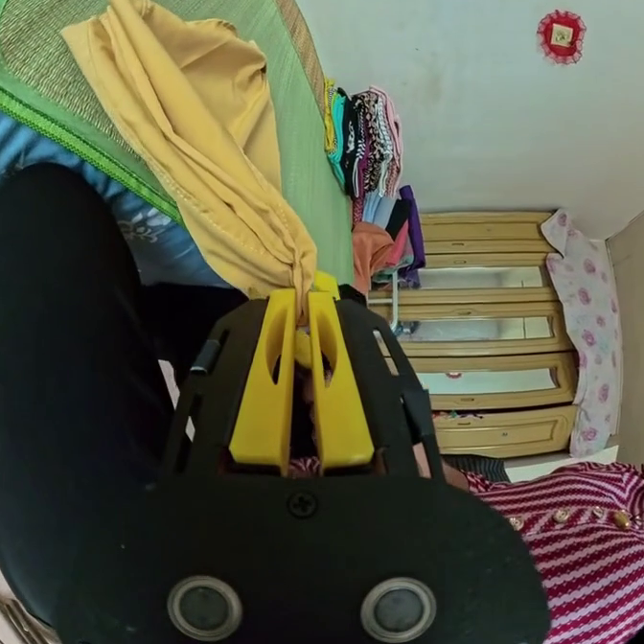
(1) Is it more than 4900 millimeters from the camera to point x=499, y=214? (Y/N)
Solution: N
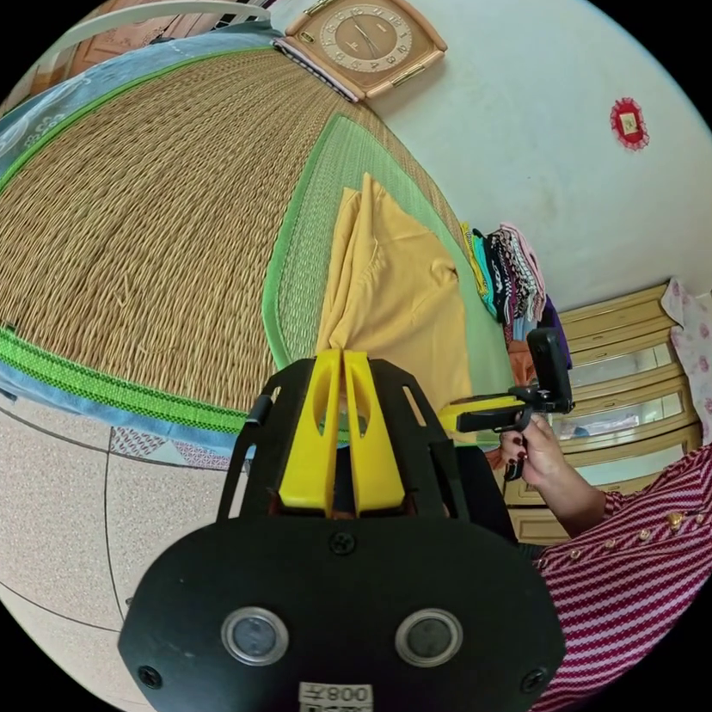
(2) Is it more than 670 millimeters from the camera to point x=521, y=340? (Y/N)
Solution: Y
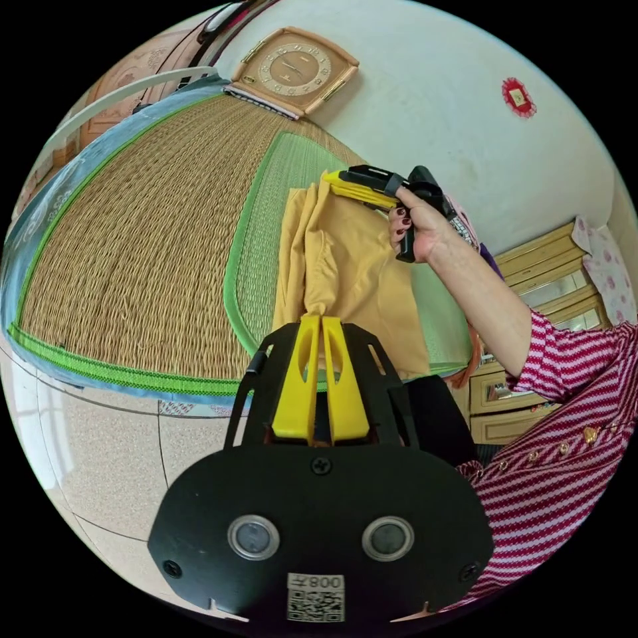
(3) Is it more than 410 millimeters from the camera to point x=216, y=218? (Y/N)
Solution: N
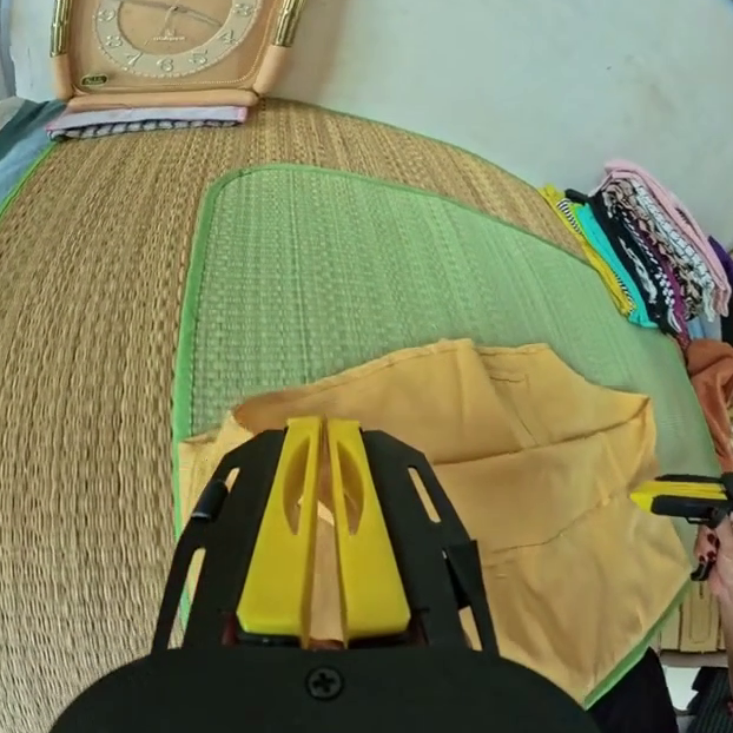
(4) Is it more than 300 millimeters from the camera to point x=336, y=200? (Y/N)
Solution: Y
